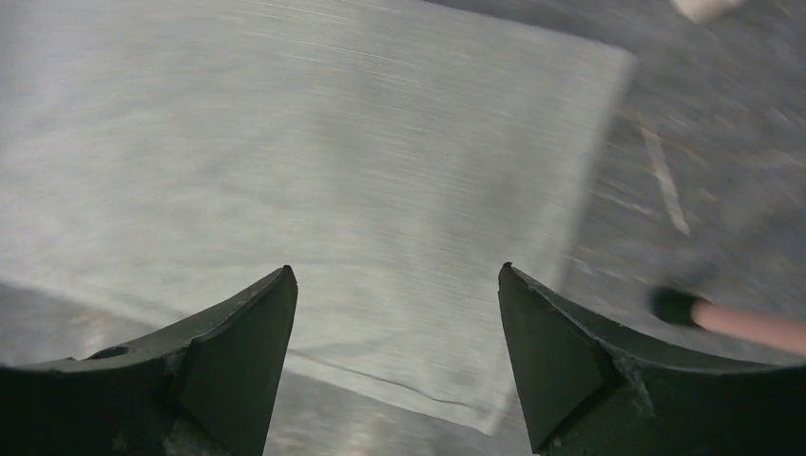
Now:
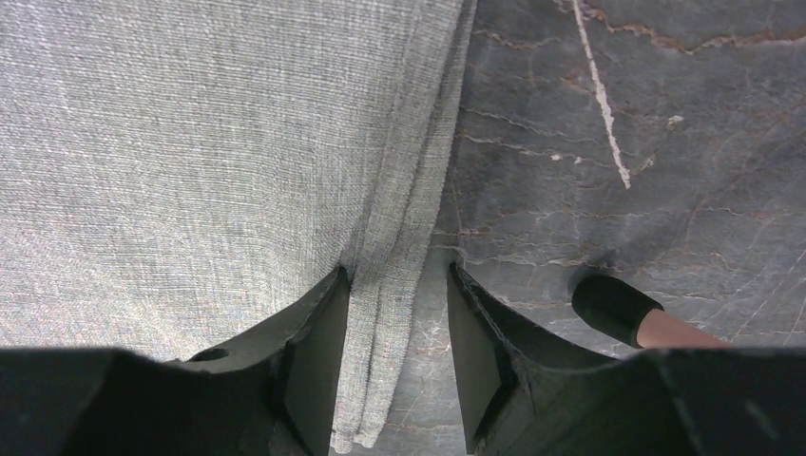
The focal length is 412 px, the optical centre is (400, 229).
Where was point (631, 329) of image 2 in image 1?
[690, 311]
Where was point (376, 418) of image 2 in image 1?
[496, 403]
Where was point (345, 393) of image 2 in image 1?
[480, 372]
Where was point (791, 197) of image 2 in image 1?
[786, 249]
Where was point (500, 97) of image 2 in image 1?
[609, 171]
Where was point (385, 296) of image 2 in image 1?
hidden
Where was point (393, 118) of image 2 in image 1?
[553, 176]
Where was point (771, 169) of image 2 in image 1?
[768, 229]
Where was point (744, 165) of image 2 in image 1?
[751, 224]
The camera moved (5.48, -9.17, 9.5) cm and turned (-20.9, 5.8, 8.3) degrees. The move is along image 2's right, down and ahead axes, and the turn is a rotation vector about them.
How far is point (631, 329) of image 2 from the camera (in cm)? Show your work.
Match in image 1: (690, 311)
Lens distortion: small
Corrected for the turn = (690, 311) rotated by (20.9, -5.8, -8.3) degrees = (632, 121)
Disparity in y = 121 - 329 = -208 px
Pixels from centre = 121 - 229 = -108 px
Depth = (focal length * move down - pixels from centre * move ahead) / disparity = (412 * (-9.17) - (-108) * 9.5) / (-208) = (-3778.04 - (-1026)) / (-208) = -2752.04 / (-208) = 13.2 cm
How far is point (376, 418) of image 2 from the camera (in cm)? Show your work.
Match in image 1: (496, 403)
Lens distortion: small
Corrected for the turn = (496, 403) rotated by (20.9, -5.8, -8.3) degrees = (459, 231)
Disparity in y = 231 - 418 = -187 px
Pixels from centre = 231 - 229 = 2 px
Depth = (focal length * move down - pixels from centre * move ahead) / disparity = (412 * (-9.17) - 2 * 9.5) / (-187) = (-3778.04 - 19) / (-187) = -3797.04 / (-187) = 20.3 cm
